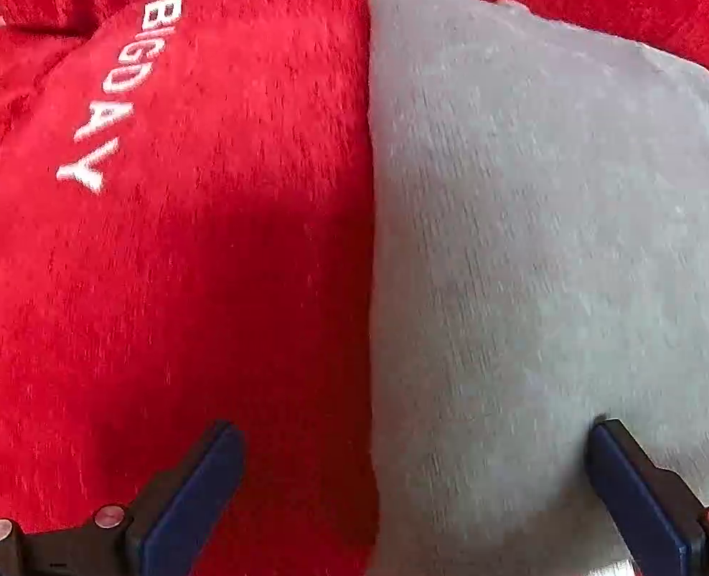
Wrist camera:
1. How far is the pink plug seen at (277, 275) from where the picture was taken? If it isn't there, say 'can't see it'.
can't see it
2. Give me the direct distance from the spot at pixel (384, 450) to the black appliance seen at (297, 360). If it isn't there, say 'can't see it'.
can't see it
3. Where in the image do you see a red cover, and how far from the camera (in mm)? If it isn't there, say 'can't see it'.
(161, 277), 147 millimeters
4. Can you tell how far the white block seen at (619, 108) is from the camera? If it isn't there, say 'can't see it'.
can't see it
